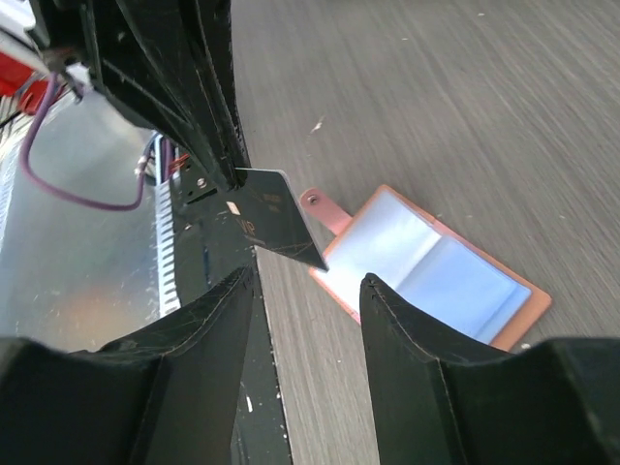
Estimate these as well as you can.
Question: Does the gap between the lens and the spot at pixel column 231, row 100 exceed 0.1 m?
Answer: yes

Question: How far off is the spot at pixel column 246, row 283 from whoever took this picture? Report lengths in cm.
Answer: 13.3 cm

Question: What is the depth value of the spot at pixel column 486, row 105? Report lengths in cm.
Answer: 32.3 cm

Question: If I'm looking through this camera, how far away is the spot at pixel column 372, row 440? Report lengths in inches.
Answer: 10.7 in

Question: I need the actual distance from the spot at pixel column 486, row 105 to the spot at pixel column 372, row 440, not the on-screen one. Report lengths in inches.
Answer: 11.2 in

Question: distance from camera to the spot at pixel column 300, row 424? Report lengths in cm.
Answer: 29.9 cm

